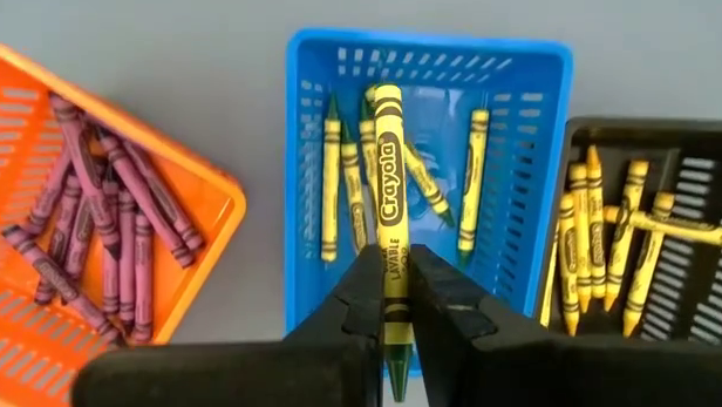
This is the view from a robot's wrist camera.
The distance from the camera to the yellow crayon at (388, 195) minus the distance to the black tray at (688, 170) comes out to -4.1 inches.
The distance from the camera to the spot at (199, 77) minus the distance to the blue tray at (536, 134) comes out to 1.2 inches.
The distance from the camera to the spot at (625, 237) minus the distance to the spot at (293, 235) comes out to 2.3 inches.
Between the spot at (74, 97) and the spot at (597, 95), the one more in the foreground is the spot at (74, 97).
